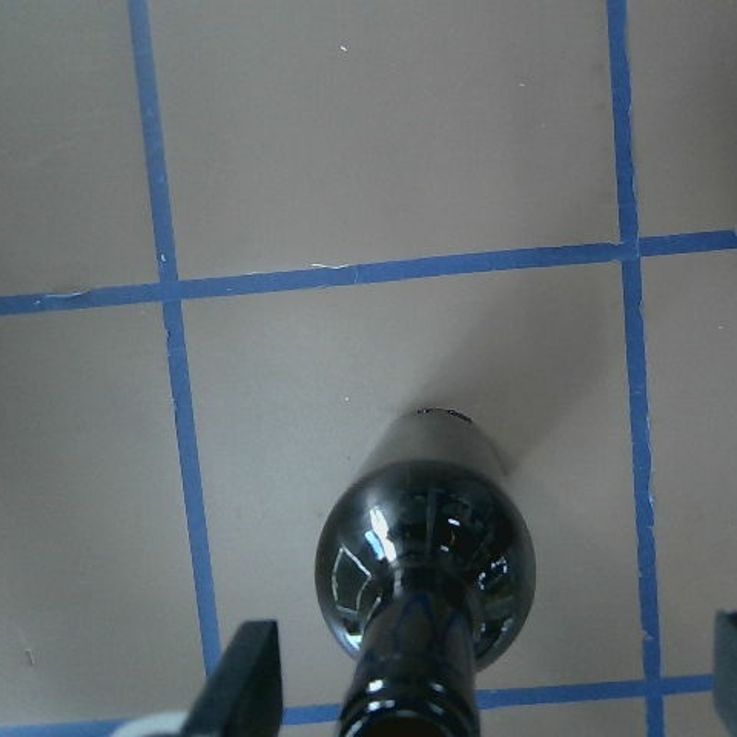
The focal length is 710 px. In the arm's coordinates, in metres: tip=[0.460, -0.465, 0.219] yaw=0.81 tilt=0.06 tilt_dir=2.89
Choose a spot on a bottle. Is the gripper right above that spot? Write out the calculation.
Bottle: pixel (429, 570)
Going straight down, the gripper lands at: (485, 554)
Gap right in the image ≈ -0.016 m
Gap up in the image ≈ -0.001 m
Image right, in the arm's axes = (cos(yaw), sin(yaw)) = (cos(0.81), sin(0.81)) = (0.689, 0.724)
Image up, in the arm's axes = (-sin(yaw), cos(yaw)) = (-0.724, 0.689)
Move = gap right × image right + gap up × image up = -0.016 × (0.689, 0.724) + (-0.001) × (-0.724, 0.689) = (-0.010, -0.012) m
New position = tip + move = (0.460, -0.465) + (-0.010, -0.012) = (0.450, -0.477) m
Length of the move = √((-0.010)² + (-0.012)²) = 0.016 m
Lined up (within 0.02 m)? 0.016 < 0.02, so yes
